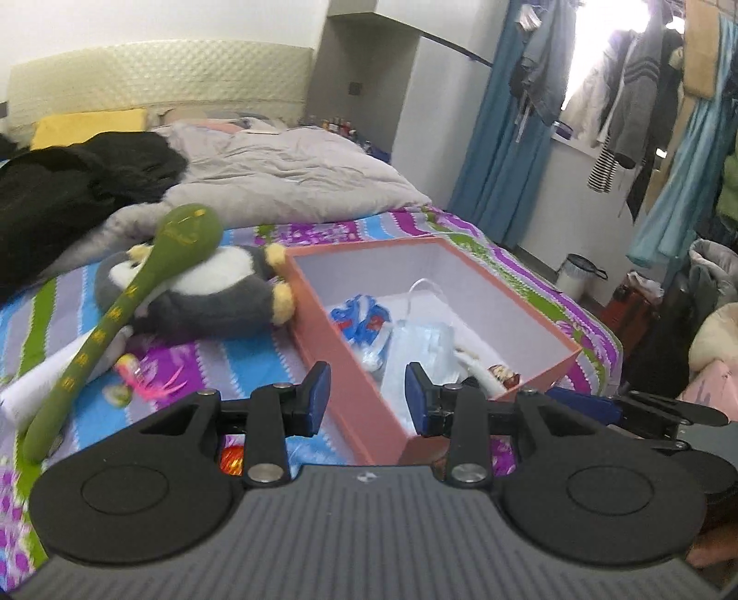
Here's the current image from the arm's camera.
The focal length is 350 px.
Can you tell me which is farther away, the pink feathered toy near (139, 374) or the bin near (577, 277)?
The bin.
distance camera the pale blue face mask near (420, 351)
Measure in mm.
About 423 millimetres.
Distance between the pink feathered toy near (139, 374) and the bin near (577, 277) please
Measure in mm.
About 2242 millimetres.
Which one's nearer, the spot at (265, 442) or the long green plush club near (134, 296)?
The spot at (265, 442).
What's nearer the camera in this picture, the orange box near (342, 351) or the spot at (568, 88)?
The orange box near (342, 351).
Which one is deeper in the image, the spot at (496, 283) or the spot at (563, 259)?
The spot at (563, 259).
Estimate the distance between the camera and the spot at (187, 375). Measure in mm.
About 407 millimetres.
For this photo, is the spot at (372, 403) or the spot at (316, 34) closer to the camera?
The spot at (372, 403).
